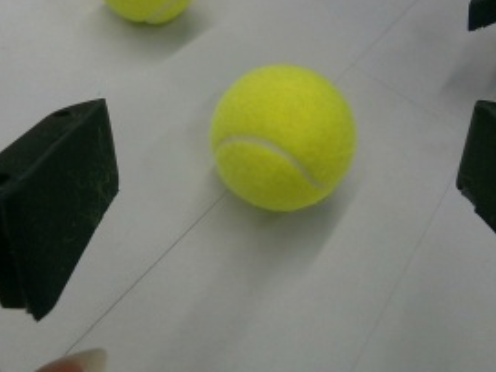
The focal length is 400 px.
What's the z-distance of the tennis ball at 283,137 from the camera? around 6.0 inches
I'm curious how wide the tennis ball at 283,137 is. around 2.4 inches
